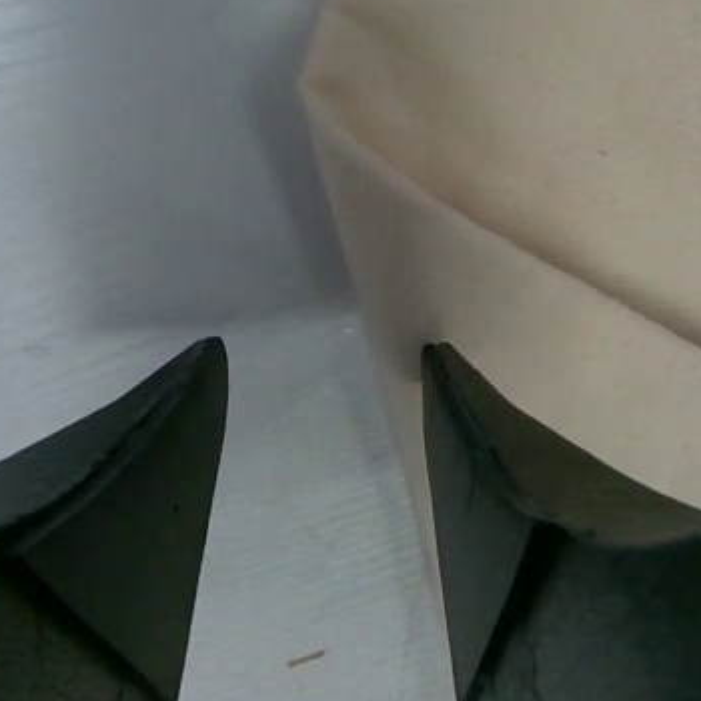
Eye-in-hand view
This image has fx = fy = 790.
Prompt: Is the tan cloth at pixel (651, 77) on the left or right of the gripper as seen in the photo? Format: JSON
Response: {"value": "right"}

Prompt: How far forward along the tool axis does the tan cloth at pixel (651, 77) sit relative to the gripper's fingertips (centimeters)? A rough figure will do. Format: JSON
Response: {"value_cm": 4}

